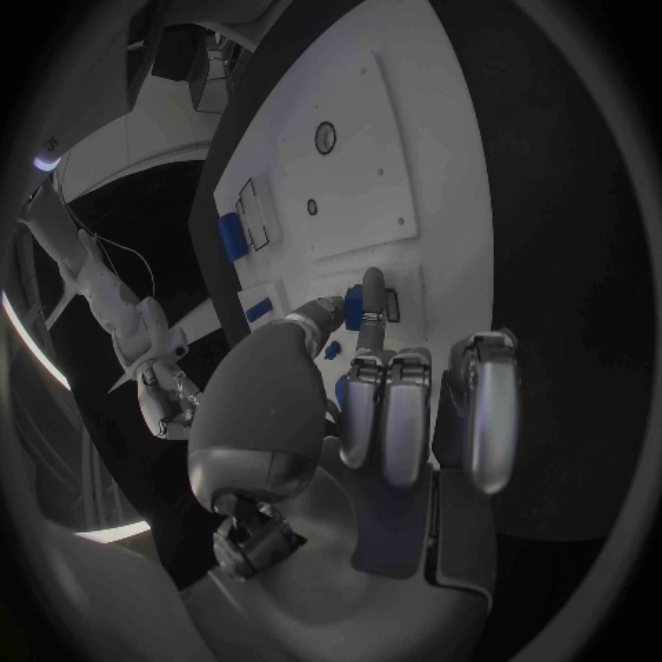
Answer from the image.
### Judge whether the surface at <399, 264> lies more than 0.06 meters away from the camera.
yes

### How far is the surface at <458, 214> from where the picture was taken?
Maybe 9.3 centimeters.

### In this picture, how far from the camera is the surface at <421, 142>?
I'd estimate 8.8 centimeters.

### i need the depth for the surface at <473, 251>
Roughly 9.6 centimeters.

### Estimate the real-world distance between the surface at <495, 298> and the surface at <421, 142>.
It comes to 9.6 centimeters.

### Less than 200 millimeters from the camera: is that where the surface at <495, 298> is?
yes

